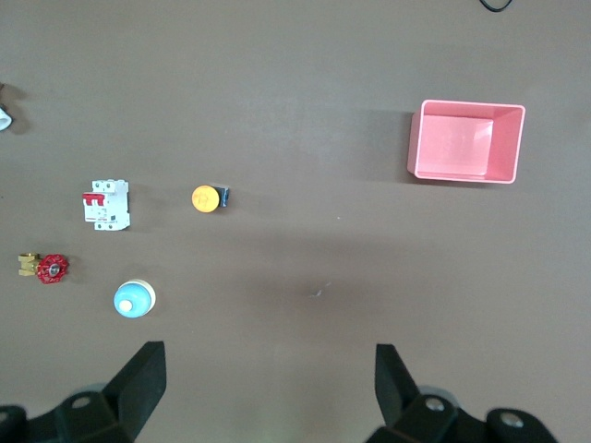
Prompt: I want to know how far the table at (270, 354) is from the camera. Reply in plain English.
Response: Roughly 63.5 cm from the viewpoint.

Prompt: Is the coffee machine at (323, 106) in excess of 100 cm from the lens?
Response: I can't tell, because I don't see any coffee machine.

